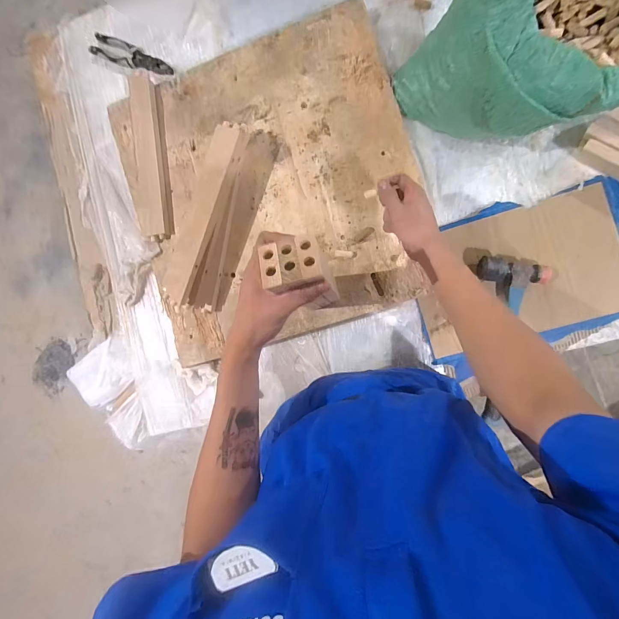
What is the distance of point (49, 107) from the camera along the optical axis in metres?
0.781

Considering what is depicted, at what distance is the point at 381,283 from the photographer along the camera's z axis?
25.57 inches

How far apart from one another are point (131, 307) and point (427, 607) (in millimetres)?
771

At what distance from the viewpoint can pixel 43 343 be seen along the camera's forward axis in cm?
163.0

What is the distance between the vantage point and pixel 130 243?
747 millimetres

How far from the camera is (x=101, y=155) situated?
29.89 inches

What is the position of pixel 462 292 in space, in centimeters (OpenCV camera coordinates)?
(19.9, -2.3, 42.7)

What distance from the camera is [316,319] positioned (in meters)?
0.663

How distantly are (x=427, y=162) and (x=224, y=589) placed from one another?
2.379 ft

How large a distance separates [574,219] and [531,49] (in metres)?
0.327

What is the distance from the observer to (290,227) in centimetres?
66.8

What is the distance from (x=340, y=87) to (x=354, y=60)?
0.192 feet

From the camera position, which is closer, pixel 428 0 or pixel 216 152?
pixel 216 152

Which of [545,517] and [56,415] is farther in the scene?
[56,415]

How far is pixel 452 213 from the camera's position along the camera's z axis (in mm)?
665

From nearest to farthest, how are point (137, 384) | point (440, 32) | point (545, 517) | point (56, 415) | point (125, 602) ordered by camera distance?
point (545, 517) → point (125, 602) → point (440, 32) → point (137, 384) → point (56, 415)

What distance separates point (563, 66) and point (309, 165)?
1.347 ft

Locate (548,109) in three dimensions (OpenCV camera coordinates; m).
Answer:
(0.353, -0.296, 0.486)

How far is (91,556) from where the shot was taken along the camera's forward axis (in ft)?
5.530

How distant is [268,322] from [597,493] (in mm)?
303

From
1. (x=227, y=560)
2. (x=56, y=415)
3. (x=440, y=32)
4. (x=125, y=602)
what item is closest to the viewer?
(x=227, y=560)

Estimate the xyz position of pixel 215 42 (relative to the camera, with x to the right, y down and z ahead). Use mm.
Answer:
(-207, -589, 723)

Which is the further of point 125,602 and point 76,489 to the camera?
point 76,489
